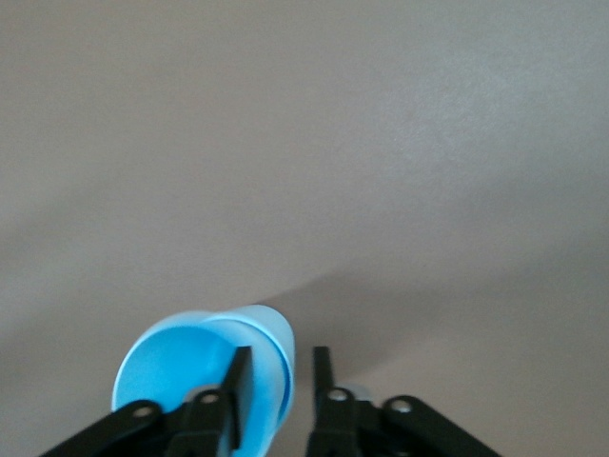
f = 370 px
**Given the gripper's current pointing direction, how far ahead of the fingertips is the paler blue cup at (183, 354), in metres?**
The paler blue cup at (183, 354): 0.008 m.

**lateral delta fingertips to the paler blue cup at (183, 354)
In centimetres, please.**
Just about 4.7 cm left.

